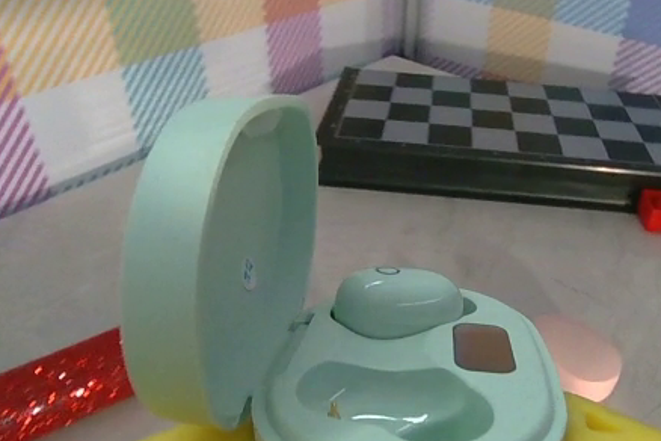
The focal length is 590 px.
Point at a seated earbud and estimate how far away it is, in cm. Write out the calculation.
Location: (387, 304)
Endpoints: (334, 303), (462, 303)
Span in pixels = 462 - 334 = 128 px
True span ~ 2.0 cm
Depth = focal length * true span / span in pixels = 590 * 2.0 / 128 = 9.2 cm
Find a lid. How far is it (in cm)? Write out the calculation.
Location: (219, 305)
Endpoints: (202, 423), (232, 98)
Span in pixels = sqrt((232 - 202)**2 + (423 - 98)**2) = 326 px
True span ~ 3.6 cm
Depth = focal length * true span / span in pixels = 590 * 3.6 / 326 = 6.5 cm
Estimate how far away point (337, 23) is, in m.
0.744
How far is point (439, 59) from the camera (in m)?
0.860
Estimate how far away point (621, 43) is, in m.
0.704
